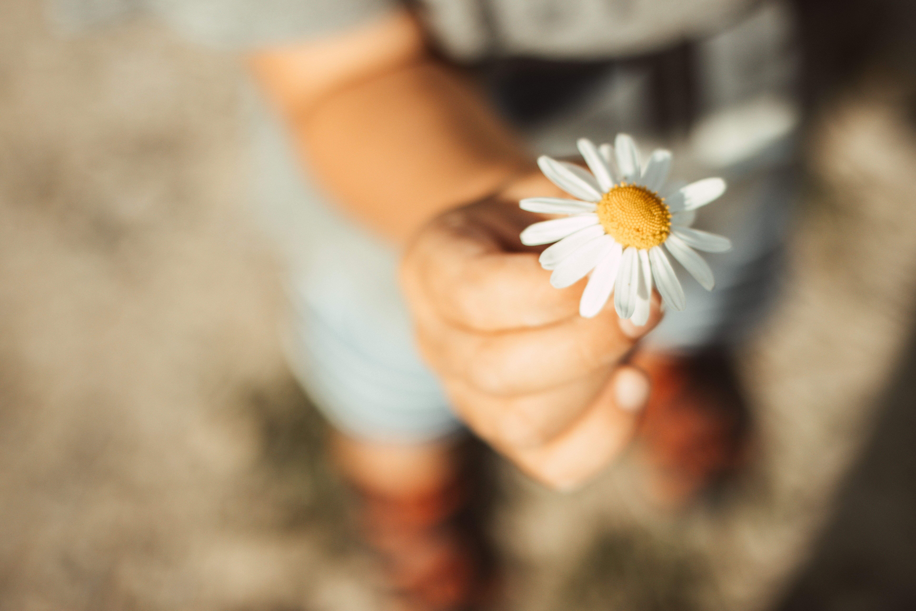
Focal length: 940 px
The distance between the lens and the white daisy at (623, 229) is 194 mm.
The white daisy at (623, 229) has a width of 42 mm.
